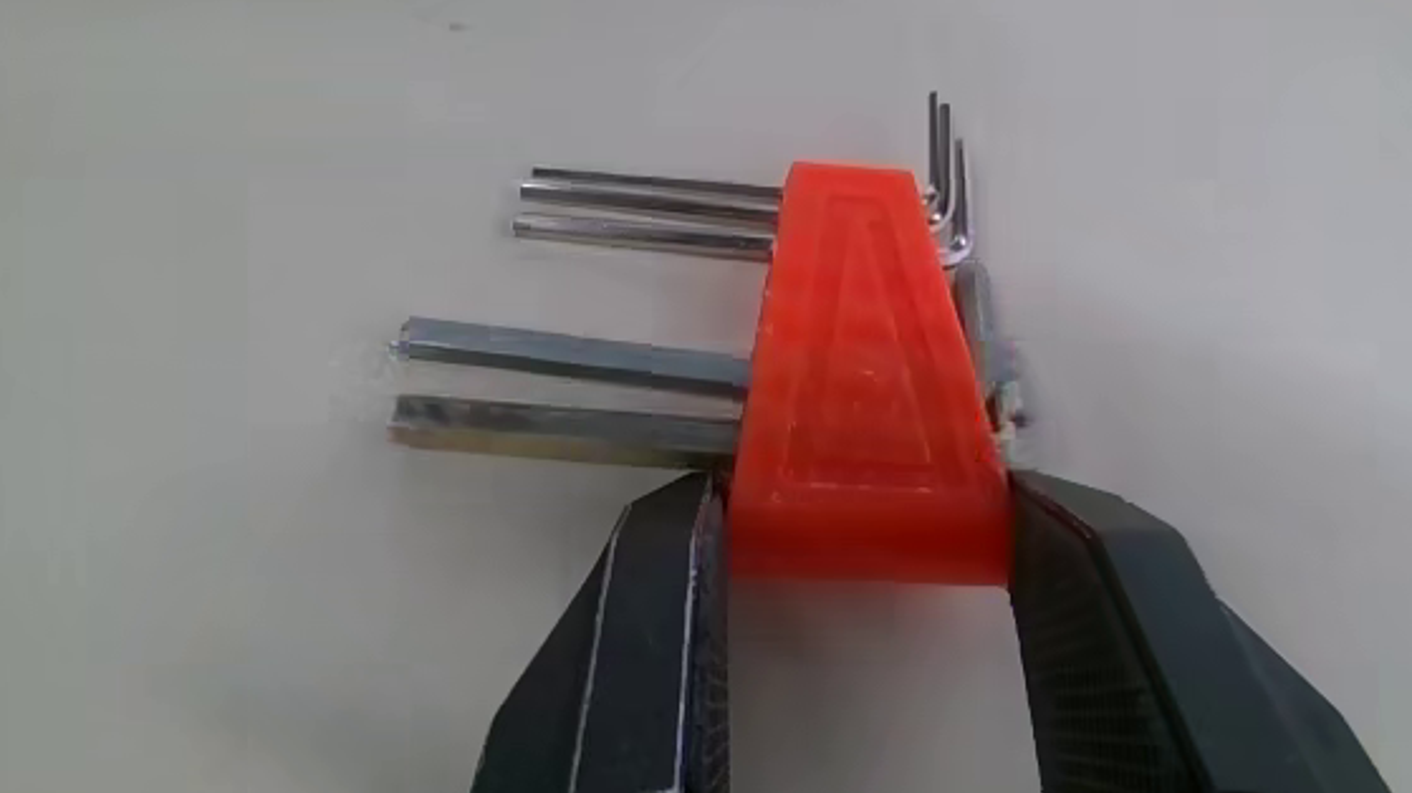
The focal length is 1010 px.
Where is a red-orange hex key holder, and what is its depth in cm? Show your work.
Pixel: (865, 375)
Opposite edges: (751, 373), (976, 373)
Apparent span = 976 - 751 = 225 px
Physical span ≈ 2.2 cm
Distance = focal length × physical span / apparent span = 1010 × 2.2 / 225 = 9.9 cm
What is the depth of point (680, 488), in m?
0.086
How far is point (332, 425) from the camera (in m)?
0.108
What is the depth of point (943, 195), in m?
0.134
